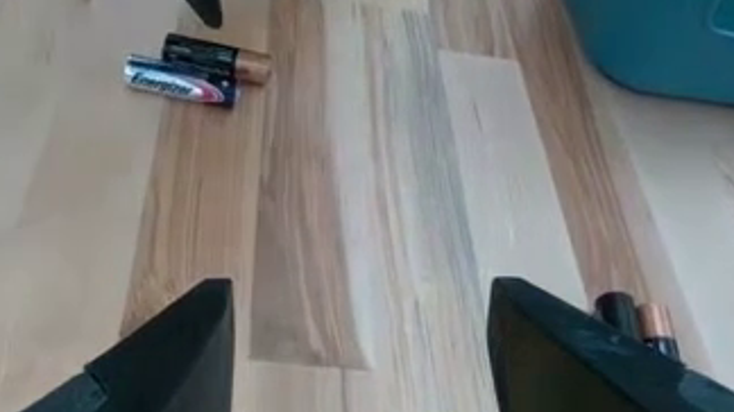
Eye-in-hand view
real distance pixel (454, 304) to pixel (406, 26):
170 millimeters.
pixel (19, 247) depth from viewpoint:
248 millimeters.
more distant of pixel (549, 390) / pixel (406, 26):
Pixel (406, 26).
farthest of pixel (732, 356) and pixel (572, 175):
Pixel (572, 175).
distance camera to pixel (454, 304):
279 millimeters.
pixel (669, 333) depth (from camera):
280 millimeters.
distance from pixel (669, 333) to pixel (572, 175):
87 millimeters.
